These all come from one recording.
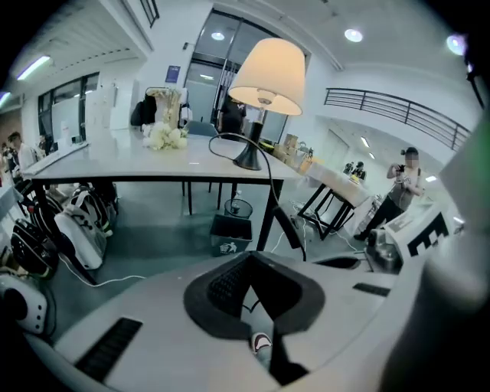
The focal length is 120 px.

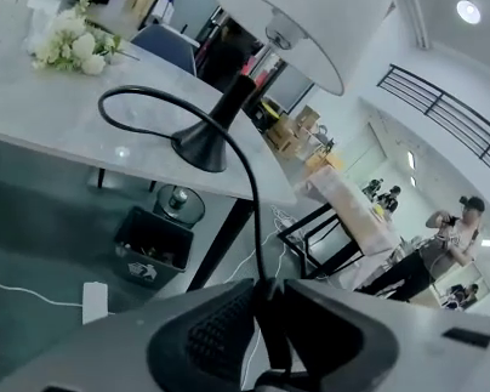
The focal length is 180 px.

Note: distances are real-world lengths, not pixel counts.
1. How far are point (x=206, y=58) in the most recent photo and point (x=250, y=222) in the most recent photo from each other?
~2.15 m
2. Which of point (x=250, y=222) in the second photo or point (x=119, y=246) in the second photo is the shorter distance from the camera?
Point (x=119, y=246) in the second photo
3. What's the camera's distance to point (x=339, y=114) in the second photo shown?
~3.90 m
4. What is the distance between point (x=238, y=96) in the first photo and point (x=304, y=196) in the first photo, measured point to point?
~2.24 m
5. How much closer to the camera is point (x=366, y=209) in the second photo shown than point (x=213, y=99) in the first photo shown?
1.60 m
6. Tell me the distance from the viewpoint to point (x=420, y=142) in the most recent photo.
~2.85 m
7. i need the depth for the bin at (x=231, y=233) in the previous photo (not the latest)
~0.84 m
